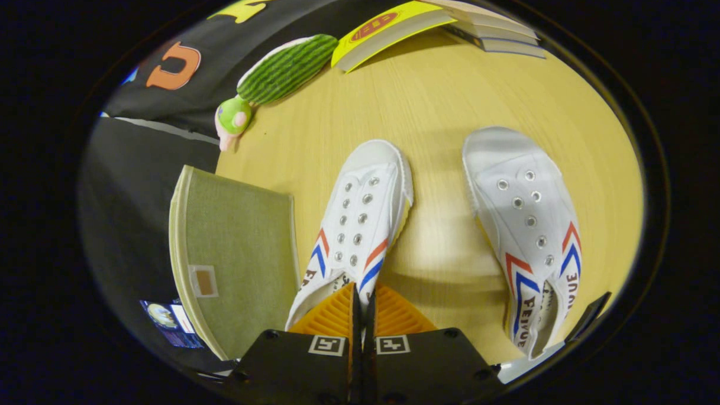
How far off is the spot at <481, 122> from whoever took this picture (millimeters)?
around 167 mm

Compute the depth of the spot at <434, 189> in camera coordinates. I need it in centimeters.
around 18.2 cm

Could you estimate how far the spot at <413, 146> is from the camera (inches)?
around 8.1 in

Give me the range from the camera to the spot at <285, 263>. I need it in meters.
around 0.250 m

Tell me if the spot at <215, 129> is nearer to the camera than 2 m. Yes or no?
yes

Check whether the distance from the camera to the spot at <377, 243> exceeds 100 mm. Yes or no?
yes

